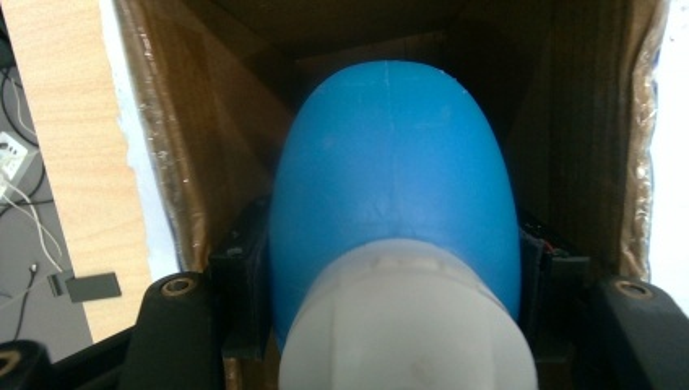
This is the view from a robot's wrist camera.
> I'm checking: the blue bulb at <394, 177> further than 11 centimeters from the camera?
No.
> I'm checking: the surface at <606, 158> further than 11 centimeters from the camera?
No.
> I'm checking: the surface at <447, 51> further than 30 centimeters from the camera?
No.
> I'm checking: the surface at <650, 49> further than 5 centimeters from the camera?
Yes.
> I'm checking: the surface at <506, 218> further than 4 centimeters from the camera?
Yes.
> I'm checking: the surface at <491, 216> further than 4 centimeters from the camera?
Yes.
